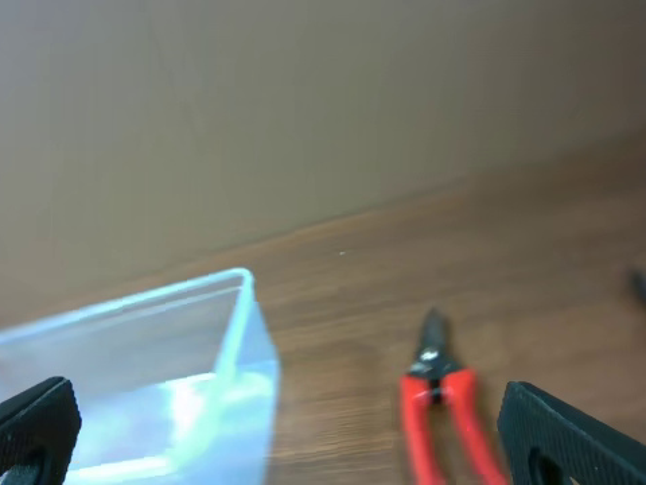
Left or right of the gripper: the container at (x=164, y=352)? left
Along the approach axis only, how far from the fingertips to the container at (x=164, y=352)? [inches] 9.9 in
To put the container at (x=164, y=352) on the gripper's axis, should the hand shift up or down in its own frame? down
